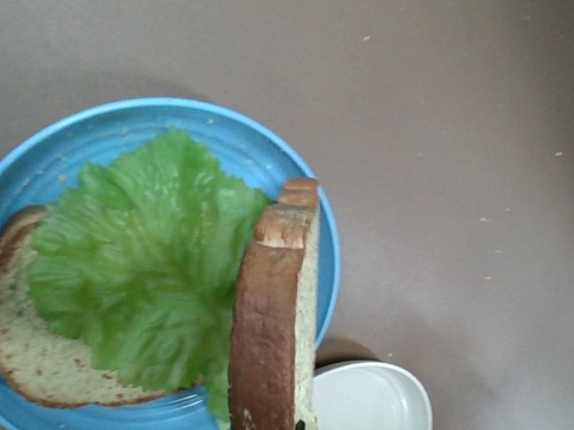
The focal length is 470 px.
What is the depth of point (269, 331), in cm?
12.7
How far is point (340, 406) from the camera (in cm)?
36.6
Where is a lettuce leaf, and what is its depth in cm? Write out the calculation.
Position in the image: (142, 246)
Endpoints: (121, 379), (167, 133)
Apparent size = √((167 - 121)² + (379 - 133)²) = 250 px
Actual size ≈ 11.9 cm
Depth = focal length · actual size / apparent size = 470 · 11.9 / 250 = 22.4 cm
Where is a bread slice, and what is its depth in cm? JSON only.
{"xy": [271, 365], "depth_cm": 12.7}
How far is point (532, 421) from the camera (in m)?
0.551
